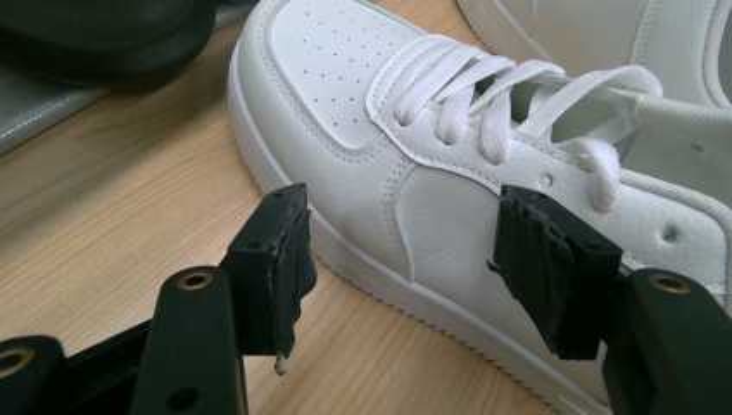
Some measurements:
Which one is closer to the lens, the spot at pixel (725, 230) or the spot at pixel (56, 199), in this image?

the spot at pixel (725, 230)

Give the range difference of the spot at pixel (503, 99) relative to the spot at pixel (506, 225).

2.8 centimeters

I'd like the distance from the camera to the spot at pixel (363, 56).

14.4 centimeters

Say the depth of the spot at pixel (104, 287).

14.7 centimeters

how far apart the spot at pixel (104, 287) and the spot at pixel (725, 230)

20.0 centimeters

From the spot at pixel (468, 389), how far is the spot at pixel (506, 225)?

9.9 centimeters

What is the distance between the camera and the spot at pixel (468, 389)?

16.0 centimeters

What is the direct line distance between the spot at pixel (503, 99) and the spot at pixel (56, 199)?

18.1 centimeters

